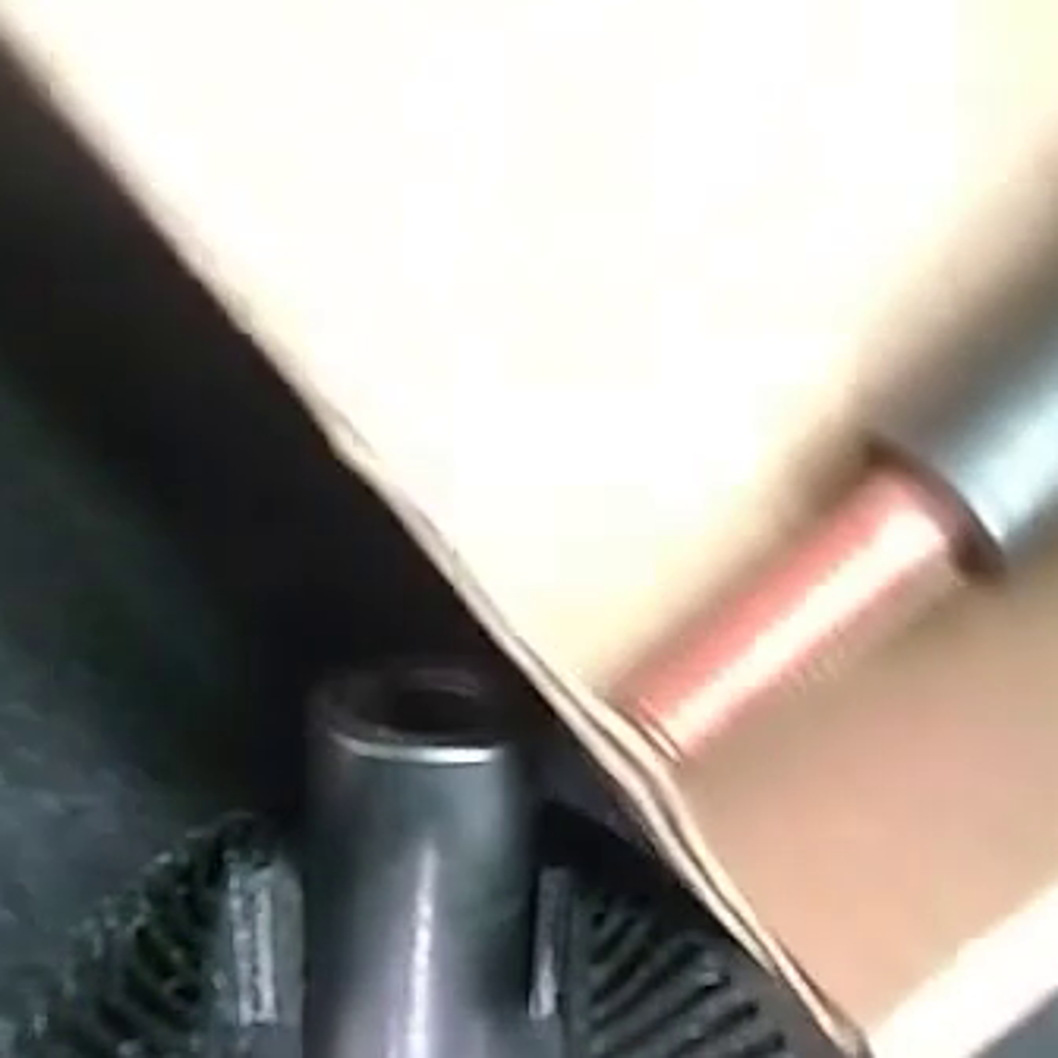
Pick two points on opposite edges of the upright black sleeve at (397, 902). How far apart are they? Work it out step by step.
True span ≈ 1.9 cm
Edges: (307, 902), (533, 902)
Apparent span = 533 - 307 = 226 px
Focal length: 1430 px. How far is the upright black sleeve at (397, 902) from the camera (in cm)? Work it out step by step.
Depth = focal length * true span / apparent span = 1430 * 1.9 / 226 = 12.0 cm
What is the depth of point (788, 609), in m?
0.130
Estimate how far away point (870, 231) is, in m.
0.129
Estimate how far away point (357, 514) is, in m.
0.135
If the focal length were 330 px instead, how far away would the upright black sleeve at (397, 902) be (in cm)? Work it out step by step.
Depth = focal length * true span / apparent span = 330 * 1.9 / 226 = 2.8 cm
